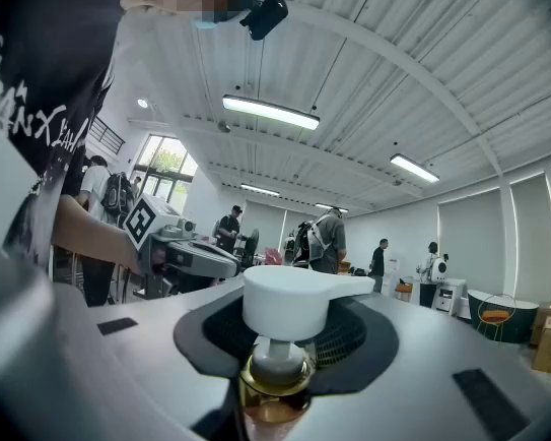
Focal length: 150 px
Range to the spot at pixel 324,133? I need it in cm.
About 217 centimetres from the camera.

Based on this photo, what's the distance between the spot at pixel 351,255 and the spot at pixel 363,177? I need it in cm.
About 343 centimetres apart.

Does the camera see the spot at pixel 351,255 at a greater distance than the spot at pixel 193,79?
Yes

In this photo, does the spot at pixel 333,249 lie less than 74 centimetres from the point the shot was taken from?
No

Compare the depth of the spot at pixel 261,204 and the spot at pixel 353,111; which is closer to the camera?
The spot at pixel 353,111 is the nearer one.

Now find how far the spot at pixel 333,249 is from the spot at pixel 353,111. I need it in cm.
roughly 179 centimetres

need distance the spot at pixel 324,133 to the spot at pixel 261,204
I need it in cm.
Somewhere around 410 centimetres.

